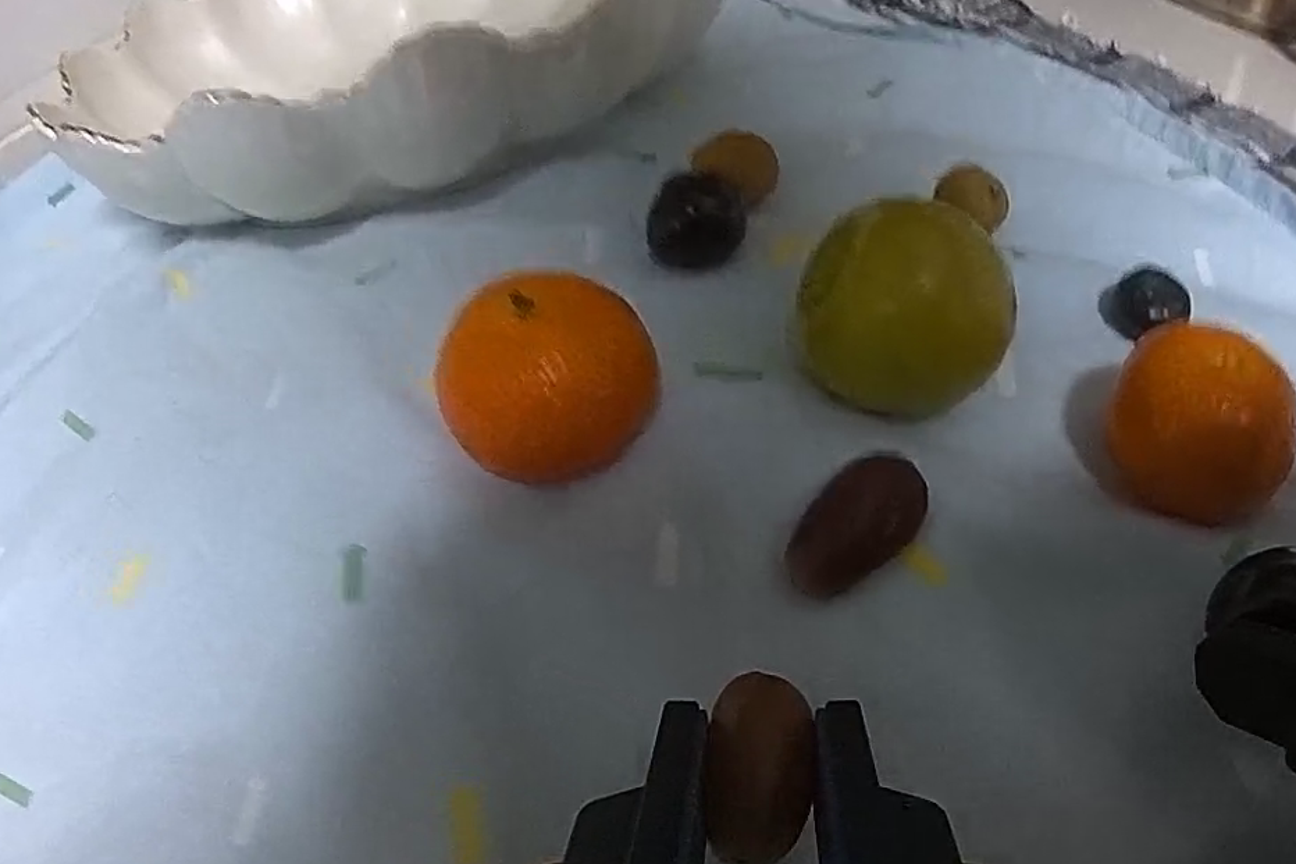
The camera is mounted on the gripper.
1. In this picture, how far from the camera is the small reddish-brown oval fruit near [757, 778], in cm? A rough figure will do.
Approximately 11 cm
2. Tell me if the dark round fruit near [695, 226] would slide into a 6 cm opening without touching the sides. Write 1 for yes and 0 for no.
1
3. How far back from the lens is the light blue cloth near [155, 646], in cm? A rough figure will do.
Approximately 14 cm
